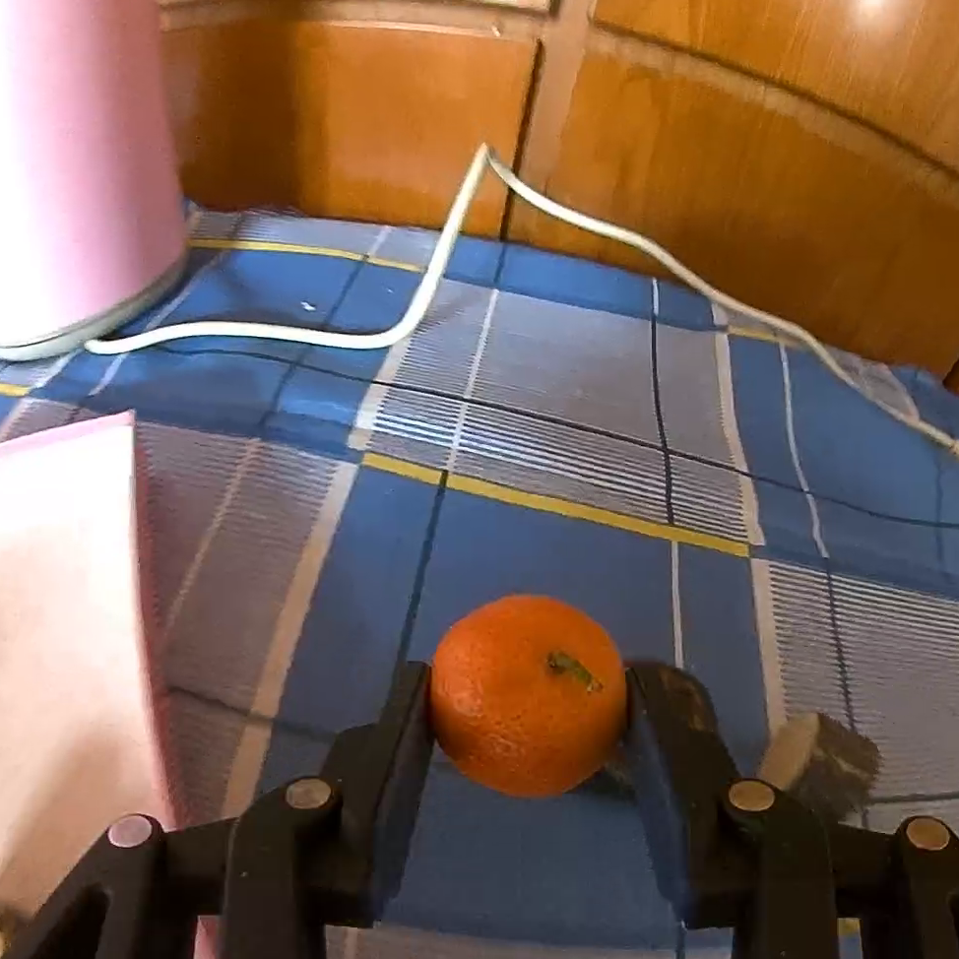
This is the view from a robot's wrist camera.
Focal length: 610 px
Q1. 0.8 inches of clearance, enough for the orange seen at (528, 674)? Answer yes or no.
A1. no

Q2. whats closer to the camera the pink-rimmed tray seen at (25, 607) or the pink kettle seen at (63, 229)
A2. The pink-rimmed tray.

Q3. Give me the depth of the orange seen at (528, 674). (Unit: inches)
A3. Looks like 3.8 inches.

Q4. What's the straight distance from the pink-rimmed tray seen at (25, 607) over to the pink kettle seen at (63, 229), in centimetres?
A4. About 17.9 centimetres apart.

